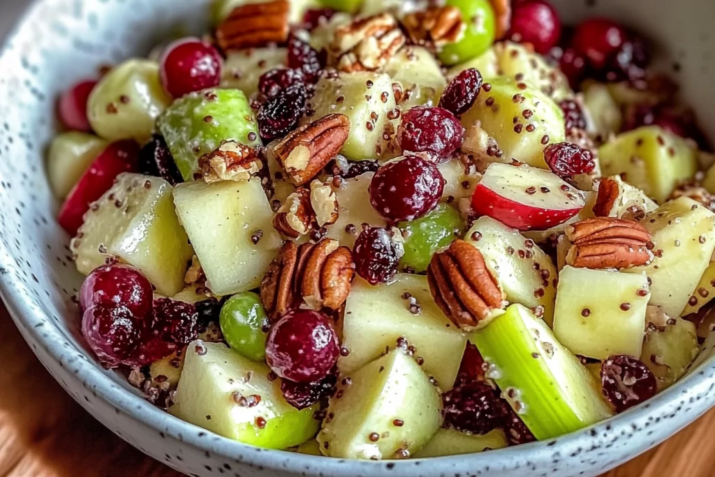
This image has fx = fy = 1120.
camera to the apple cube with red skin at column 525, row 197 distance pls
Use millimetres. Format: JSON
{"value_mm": 254}
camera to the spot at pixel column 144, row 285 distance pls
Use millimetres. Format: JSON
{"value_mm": 265}
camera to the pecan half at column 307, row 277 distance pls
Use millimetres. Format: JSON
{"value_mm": 247}
